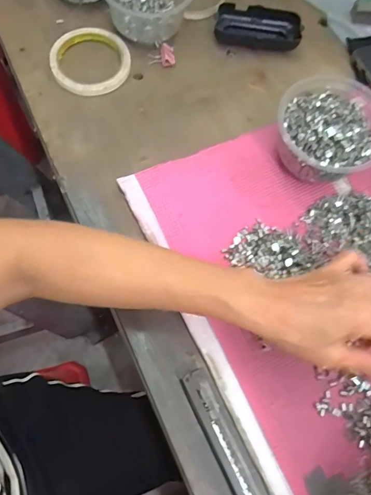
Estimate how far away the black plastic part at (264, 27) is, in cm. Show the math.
Edges: (215, 21), (301, 34)
Physical size ≈ 11.3 cm
Size in the image = sqrt((301 - 215)^2 + (34 - 21)^2) = 87 px
Focal length ≈ 400 px
Distance from the camera = focal length * physical size / size in the image = 400 * 11.3 / 87 = 52.0 cm
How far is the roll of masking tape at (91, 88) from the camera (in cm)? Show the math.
Edges: (49, 62), (131, 62)
Physical size ≈ 10.2 cm
Size in the image = 131 - 49 = 82 px
Distance from the camera = focal length * physical size / size in the image = 400 * 10.2 / 82 = 49.8 cm
